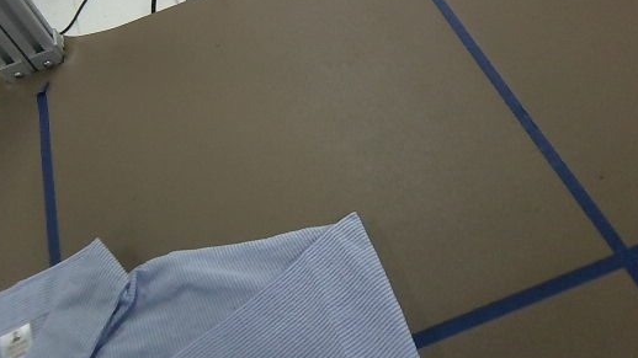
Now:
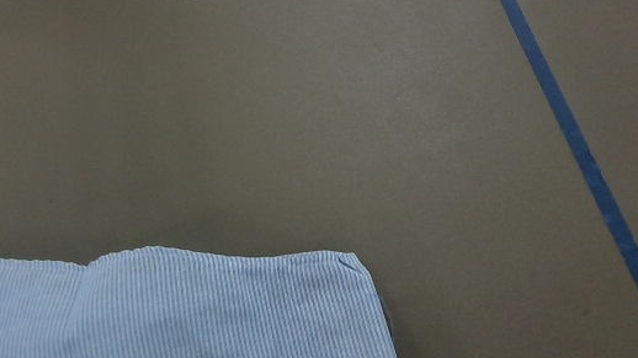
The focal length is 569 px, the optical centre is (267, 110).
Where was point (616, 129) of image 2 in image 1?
[538, 90]
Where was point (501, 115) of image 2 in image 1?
[457, 92]
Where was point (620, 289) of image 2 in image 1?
[556, 192]
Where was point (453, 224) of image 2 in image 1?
[435, 168]
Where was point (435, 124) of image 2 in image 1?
[412, 105]
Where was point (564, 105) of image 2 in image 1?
[500, 80]
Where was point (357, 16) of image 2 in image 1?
[345, 42]
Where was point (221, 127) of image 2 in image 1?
[256, 128]
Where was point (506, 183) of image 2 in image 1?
[468, 136]
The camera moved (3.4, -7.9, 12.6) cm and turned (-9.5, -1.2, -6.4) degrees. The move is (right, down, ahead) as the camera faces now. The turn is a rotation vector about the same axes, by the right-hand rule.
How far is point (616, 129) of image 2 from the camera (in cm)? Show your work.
Same point in image 1: (538, 90)
Lens distortion: small
Without the rotation = (538, 90) rotated by (9.5, 1.2, 6.4) degrees = (563, 26)
Disparity in y = 26 - 129 = -103 px
Pixels from centre = 26 - 110 = -84 px
Depth = (focal length · move down - pixels from centre · move ahead) / disparity = (569 · (-7.9) - (-84) · 12.6) / (-103) = (-4495.1 - (-1058.4)) / (-103) = -3436.7 / (-103) = 33.4 cm
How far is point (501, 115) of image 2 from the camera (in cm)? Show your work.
Same point in image 1: (457, 92)
Lens distortion: small
Without the rotation = (457, 92) rotated by (9.5, 1.2, 6.4) degrees = (480, 19)
Disparity in y = 19 - 115 = -96 px
Pixels from centre = 19 - 110 = -91 px
Depth = (focal length · move down - pixels from centre · move ahead) / disparity = (569 · (-7.9) - (-91) · 12.6) / (-96) = (-4495.1 - (-1146.6)) / (-96) = -3348.5 / (-96) = 34.9 cm
